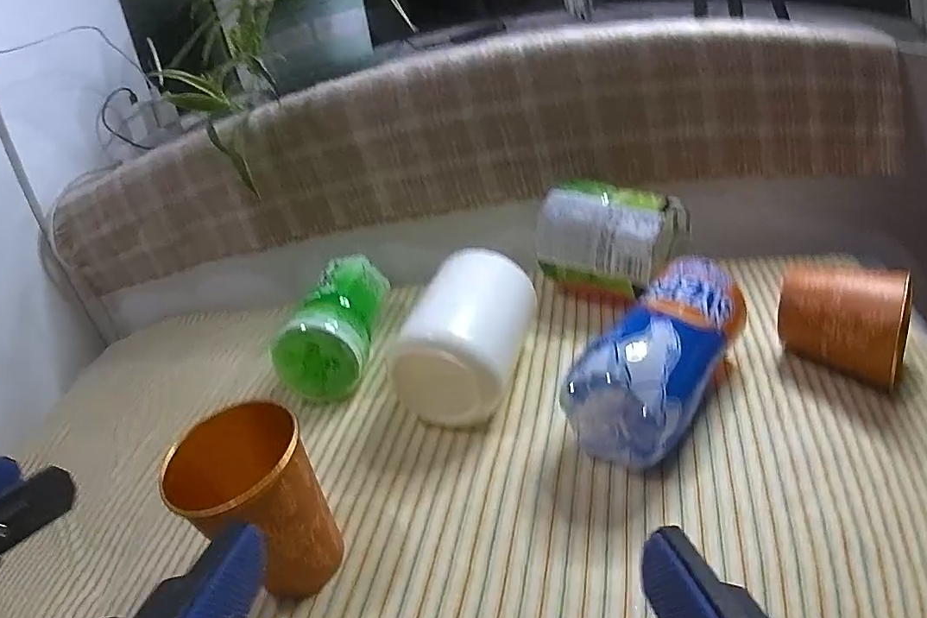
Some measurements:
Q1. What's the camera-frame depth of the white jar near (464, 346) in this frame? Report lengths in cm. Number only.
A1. 28.9

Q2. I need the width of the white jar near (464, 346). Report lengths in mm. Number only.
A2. 70

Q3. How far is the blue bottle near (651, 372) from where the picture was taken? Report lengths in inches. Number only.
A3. 9.3

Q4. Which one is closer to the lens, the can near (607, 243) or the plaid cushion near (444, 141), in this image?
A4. can

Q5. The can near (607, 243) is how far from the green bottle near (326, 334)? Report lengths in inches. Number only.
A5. 7.9

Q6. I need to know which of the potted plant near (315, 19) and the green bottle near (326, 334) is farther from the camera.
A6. potted plant

